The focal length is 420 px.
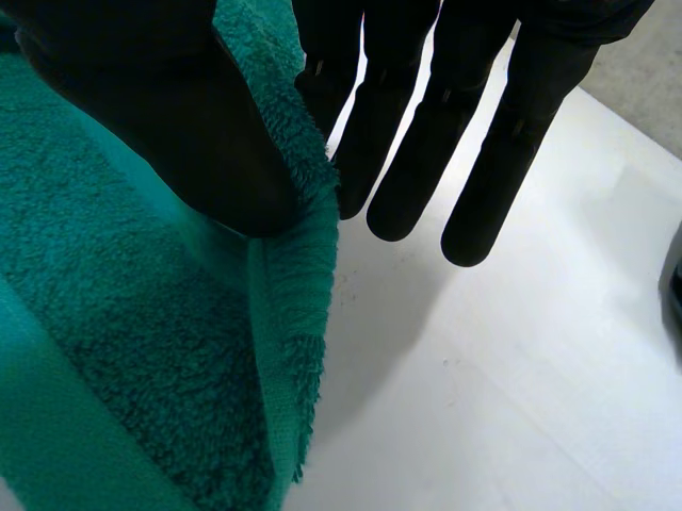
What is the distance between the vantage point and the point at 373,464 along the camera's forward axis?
130 mm

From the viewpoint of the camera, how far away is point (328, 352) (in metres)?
0.144

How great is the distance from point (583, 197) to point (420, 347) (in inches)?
8.19

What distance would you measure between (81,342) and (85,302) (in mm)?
12

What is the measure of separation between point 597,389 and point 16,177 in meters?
0.234

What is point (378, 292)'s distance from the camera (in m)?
0.163

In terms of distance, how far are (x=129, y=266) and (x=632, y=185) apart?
383 mm

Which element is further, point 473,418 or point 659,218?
point 659,218

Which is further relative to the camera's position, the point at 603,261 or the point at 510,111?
the point at 603,261

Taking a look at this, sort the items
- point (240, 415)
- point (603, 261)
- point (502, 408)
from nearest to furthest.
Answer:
point (240, 415)
point (502, 408)
point (603, 261)

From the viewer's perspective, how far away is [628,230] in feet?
0.930

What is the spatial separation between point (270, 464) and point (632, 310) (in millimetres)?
208

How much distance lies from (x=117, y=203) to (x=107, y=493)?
0.087 m

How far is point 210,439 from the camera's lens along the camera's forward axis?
4.29 inches

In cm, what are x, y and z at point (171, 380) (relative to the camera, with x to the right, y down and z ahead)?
(-4.5, 3.5, 11.4)

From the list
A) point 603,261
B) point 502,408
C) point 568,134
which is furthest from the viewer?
point 568,134

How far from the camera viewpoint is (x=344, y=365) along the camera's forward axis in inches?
5.65

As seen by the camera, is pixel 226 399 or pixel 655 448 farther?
pixel 655 448

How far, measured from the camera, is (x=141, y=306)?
0.404ft

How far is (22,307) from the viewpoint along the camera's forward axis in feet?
0.379

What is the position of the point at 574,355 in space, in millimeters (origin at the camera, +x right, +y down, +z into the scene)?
(105, 46, 184)

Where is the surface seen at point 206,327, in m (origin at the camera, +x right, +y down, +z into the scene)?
(-0.039, 0.022, 0.125)

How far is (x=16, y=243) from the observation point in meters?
0.124
